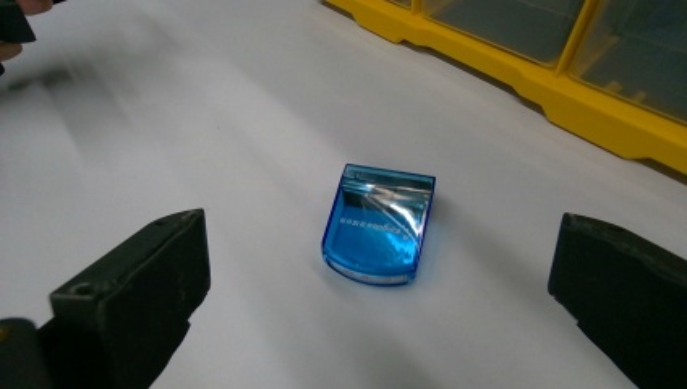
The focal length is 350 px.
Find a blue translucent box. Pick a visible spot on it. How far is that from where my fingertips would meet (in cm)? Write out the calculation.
Where the fingertips would meet: at (370, 214), depth ≈ 11.2 cm
Blue translucent box: at (373, 239), depth ≈ 16.9 cm
Forward = object depth - fingertip depth = 16.9 - 11.2 = 5.7 cm
Right of the fingertips ≈ 0.6 cm
Down from the fingertips ≈ 1.5 cm
Total distance = sqrt(forward^2 + right^2 + down^2) = sqrt(5.7^2 + 0.6^2 + 1.5^2) = 5.9 cm
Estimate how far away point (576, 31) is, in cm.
19.3
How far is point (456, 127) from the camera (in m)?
0.23
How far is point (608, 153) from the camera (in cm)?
20.6
